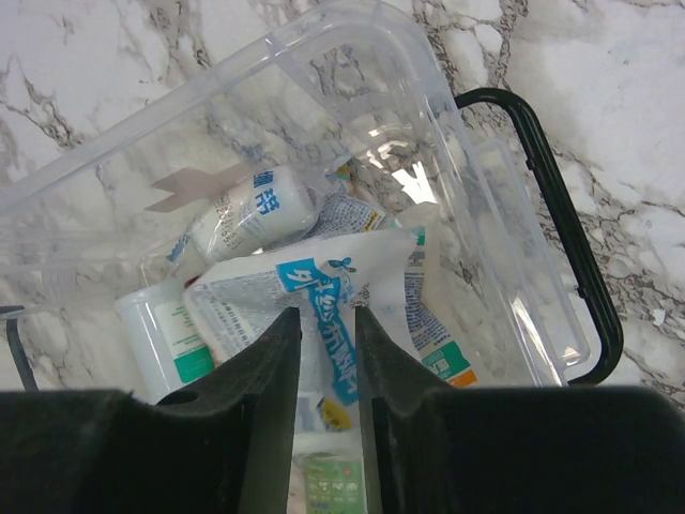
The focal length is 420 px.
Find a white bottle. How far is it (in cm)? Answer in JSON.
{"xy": [268, 208], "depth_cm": 18.5}
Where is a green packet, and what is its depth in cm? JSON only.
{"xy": [334, 479], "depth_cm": 23.2}
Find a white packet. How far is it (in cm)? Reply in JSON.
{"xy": [315, 275], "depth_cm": 14.9}
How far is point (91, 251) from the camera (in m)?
0.285
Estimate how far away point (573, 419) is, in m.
0.032
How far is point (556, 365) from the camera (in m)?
0.219
